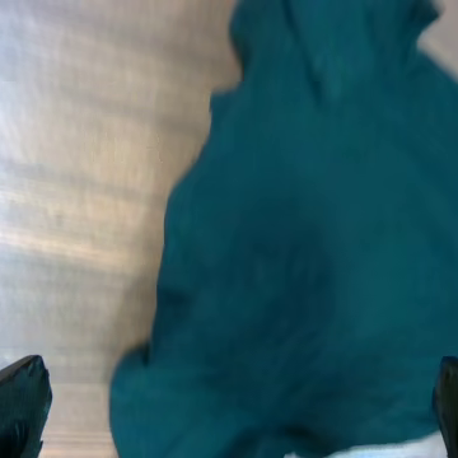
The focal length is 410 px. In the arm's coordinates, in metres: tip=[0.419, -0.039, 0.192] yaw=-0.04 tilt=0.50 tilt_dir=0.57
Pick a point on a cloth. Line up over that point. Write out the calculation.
Cloth: at (378, 214)
Where the gripper would land: (120, 230)
Gap right in the image ~ 0.220 m
Gap up in the image ~ 0.000 m
Image right, in the arm's axes = (cos(yaw), sin(yaw)) = (cos(-0.04), sin(-0.04)) = (0.999, -0.040)
Image up, in the arm's axes = (-sin(yaw), cos(yaw)) = (0.040, 0.999)
Move = gap right * image right + gap up * image up = 0.220 * (0.999, -0.040) + 0.000 * (0.040, 0.999) = (0.220, -0.009) m
New position = tip + move = (0.419, -0.039) + (0.220, -0.009) = (0.639, -0.048) m
Distance to move = sqrt(0.220**2 + (-0.009)**2) = 0.220 m
Lined up to begin with (within 0.02 m)? 0.220 >= 0.02, so no
